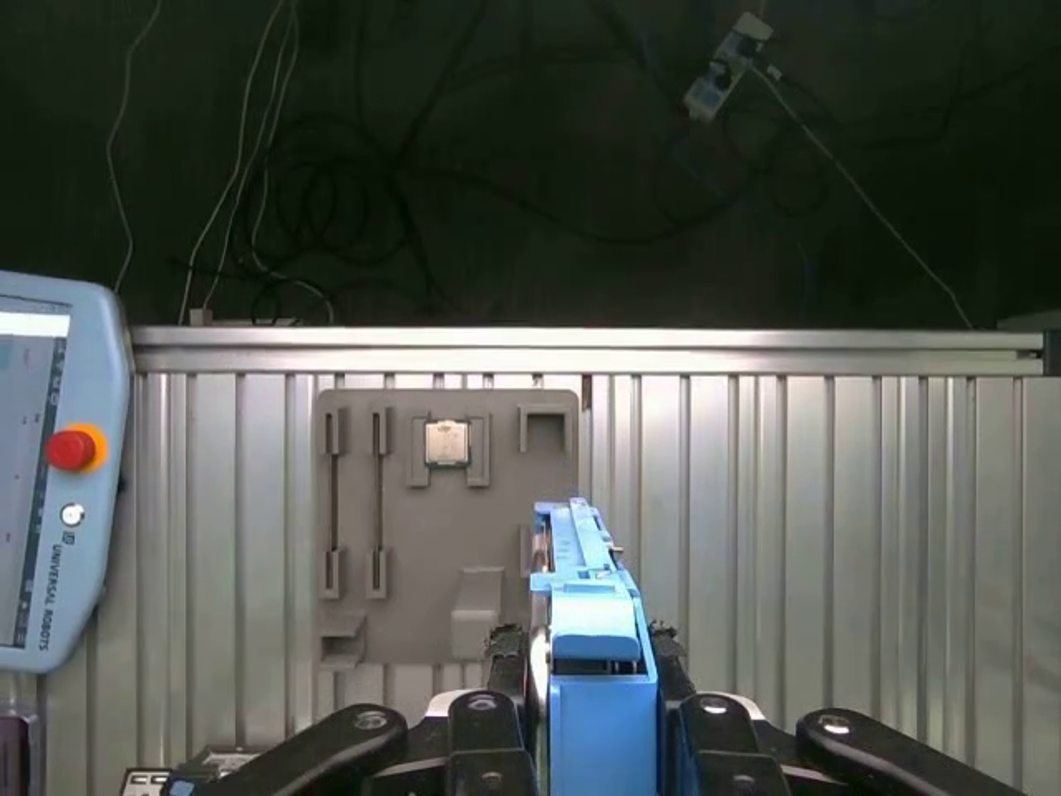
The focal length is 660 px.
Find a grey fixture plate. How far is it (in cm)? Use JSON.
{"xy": [448, 529], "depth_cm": 51.9}
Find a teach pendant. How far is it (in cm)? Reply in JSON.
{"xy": [48, 481], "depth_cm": 48.5}
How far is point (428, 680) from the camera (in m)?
0.53
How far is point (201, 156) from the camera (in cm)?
136.1
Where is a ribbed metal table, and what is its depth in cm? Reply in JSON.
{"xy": [828, 529], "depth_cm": 53.5}
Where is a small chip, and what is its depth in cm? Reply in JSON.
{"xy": [445, 441], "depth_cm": 50.7}
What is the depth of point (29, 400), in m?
0.49
